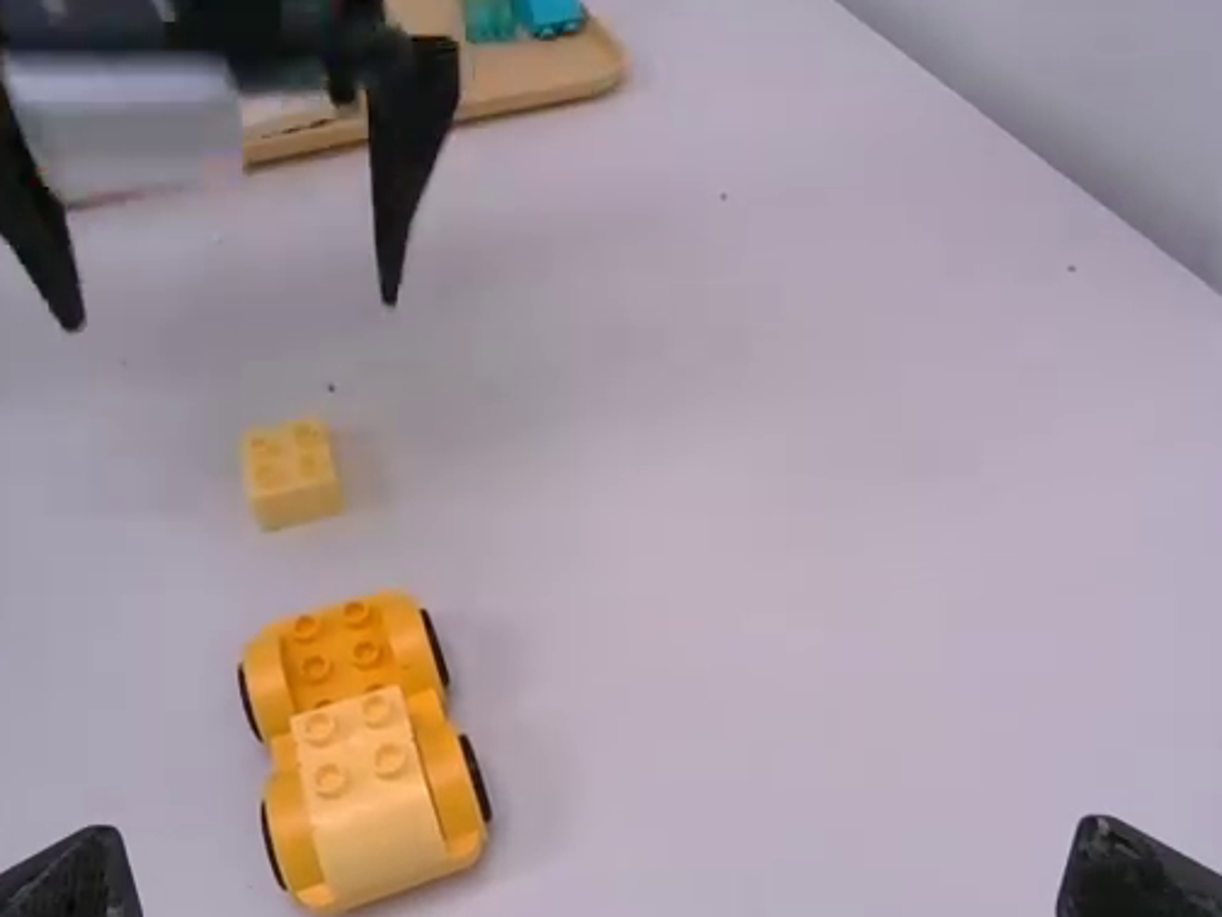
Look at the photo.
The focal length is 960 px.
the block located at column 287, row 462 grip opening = 0.033 m
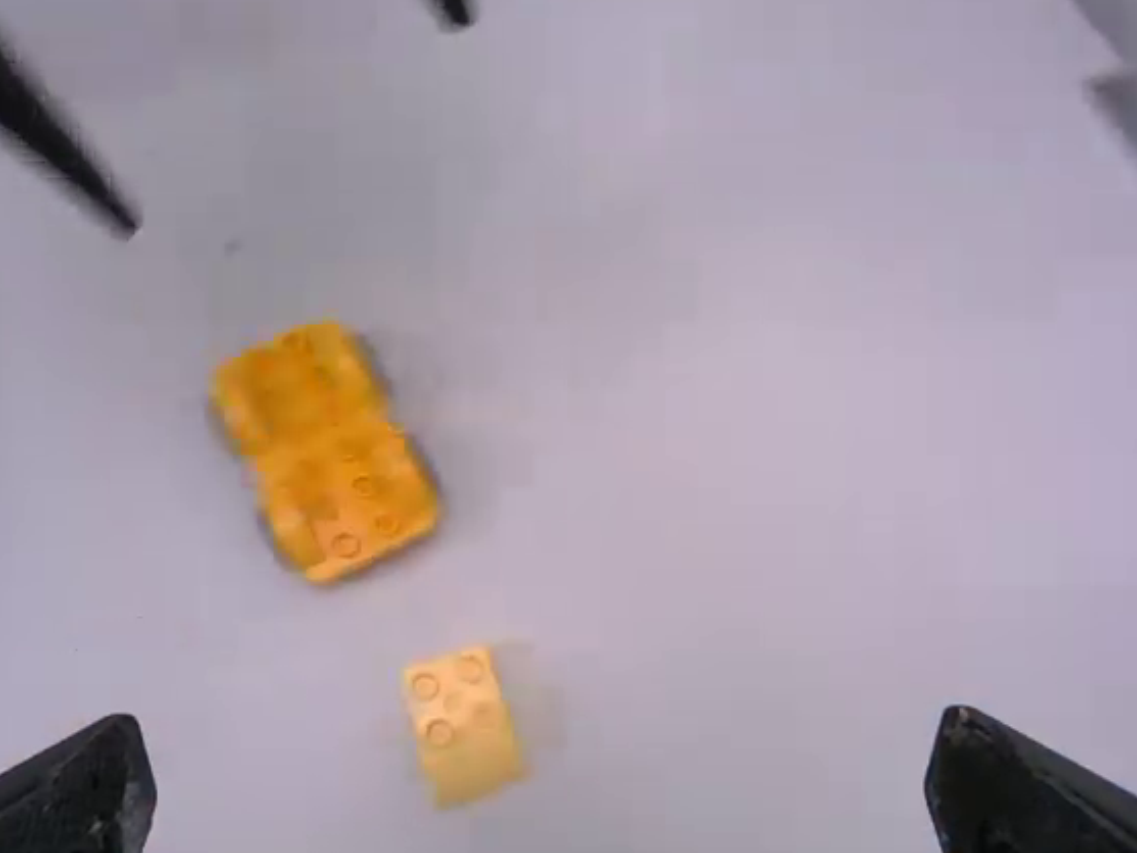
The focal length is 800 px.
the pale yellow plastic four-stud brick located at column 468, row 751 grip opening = 0.032 m
